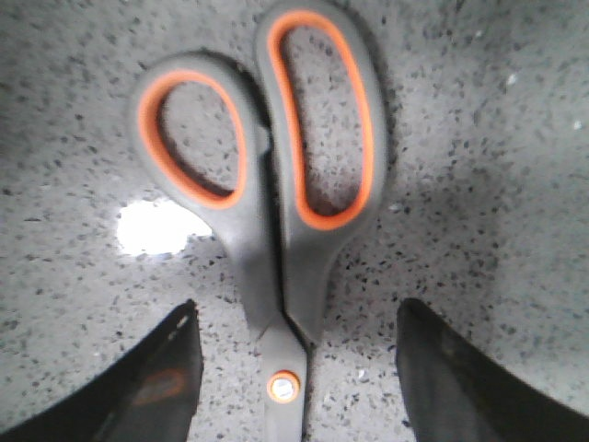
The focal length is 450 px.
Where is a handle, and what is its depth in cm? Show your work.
Position in the image: (314, 237)
Edge pixels: (279, 174), (386, 162)
Apparent span = √((386 - 279)² + (174 - 162)²) = 108 px
Physical span ≈ 3.3 cm
Distance = focal length × physical span / apparent span = 450 × 3.3 / 108 = 13.8 cm
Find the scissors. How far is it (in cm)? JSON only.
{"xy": [281, 278], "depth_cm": 14.6}
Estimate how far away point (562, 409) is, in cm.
6.9
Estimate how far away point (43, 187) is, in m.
0.154
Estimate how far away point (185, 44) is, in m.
0.143
